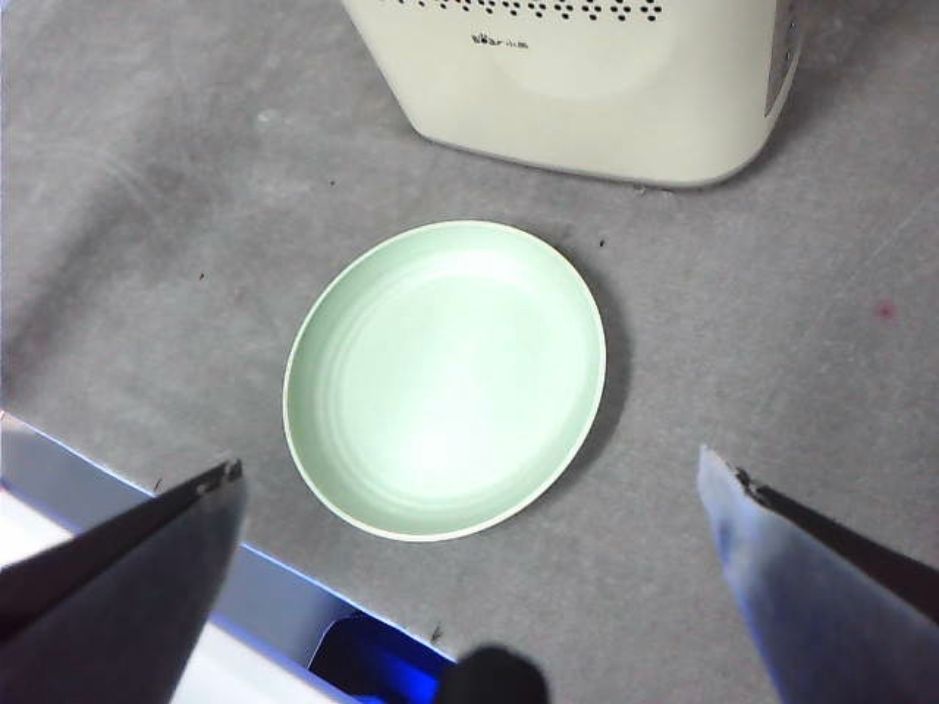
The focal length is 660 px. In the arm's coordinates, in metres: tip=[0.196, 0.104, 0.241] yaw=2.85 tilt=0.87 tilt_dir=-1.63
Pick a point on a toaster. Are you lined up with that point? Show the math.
Toaster: at (650, 91)
Spot straight below the gripper: (596, 604)
Error right in the picture ≈ 0.053 m
Error up in the picture ≈ 0.224 m
Picture right, in the arm's axes = (cos(yaw), sin(yaw)) = (cos(2.85), sin(2.85)) = (-0.958, 0.287)
Picture up, in the arm's axes = (-sin(yaw), cos(yaw)) = (-0.287, -0.958)
Move = error right × picture right + error up × picture up = 0.053 × (-0.958, 0.287) + 0.224 × (-0.287, -0.958) = (-0.115, -0.199) m
Goal = tip + move = (0.196, 0.104) + (-0.115, -0.199) = (0.081, -0.095) m
Length of the move = √((-0.115)² + (-0.199)²) = 0.230 m
Lined up (within 0.02 m)? 0.230 ≥ 0.02, so no
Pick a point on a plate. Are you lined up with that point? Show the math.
Plate: at (448, 360)
Spot straight below the gripper: (596, 604)
Error right in the picture ≈ -0.078 m
Error up in the picture ≈ 0.139 m
Picture right, in the arm's axes = (cos(yaw), sin(yaw)) = (cos(2.85), sin(2.85)) = (-0.958, 0.287)
Picture up, in the arm's axes = (-sin(yaw), cos(yaw)) = (-0.287, -0.958)
Move = error right × picture right + error up × picture up = -0.078 × (-0.958, 0.287) + 0.139 × (-0.287, -0.958) = (0.035, -0.156) m
Goal = tip + move = (0.196, 0.104) + (0.035, -0.156) = (0.231, -0.052) m
Length of the move = √(0.035² + (-0.156)²) = 0.160 m
Lined up (within 0.02 m)? 0.160 ≥ 0.02, so no
